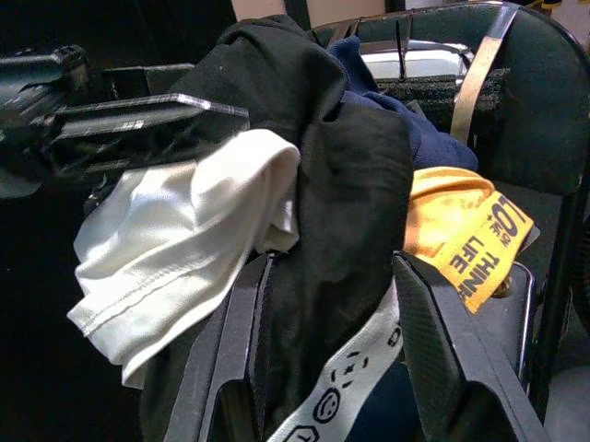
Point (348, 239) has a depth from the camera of 15.7 centimetres.
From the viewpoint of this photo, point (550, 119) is 35.9 centimetres away.
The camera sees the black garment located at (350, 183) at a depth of 16.4 centimetres.
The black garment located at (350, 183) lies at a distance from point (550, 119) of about 30.6 centimetres.
